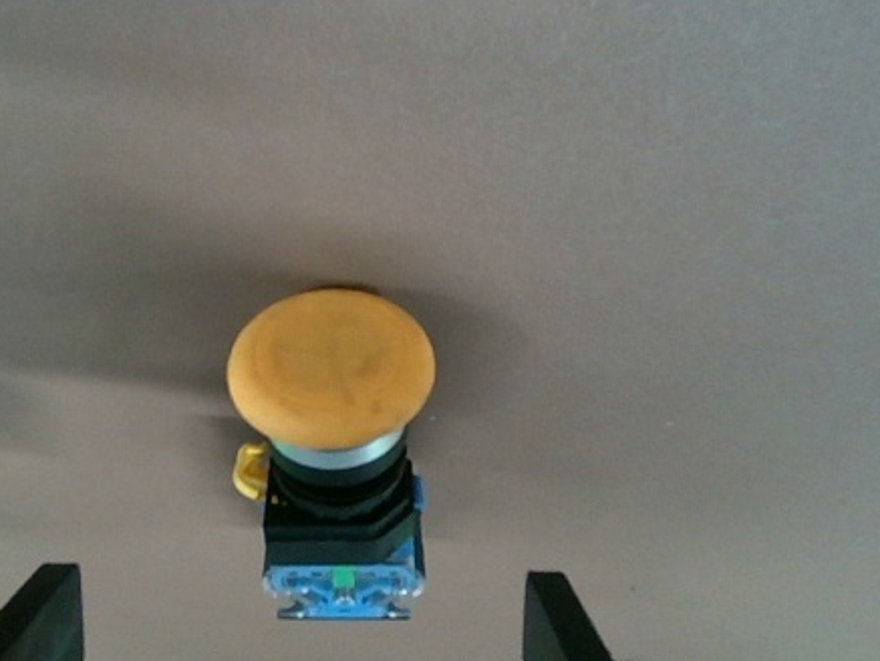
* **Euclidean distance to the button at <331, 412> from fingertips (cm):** 6
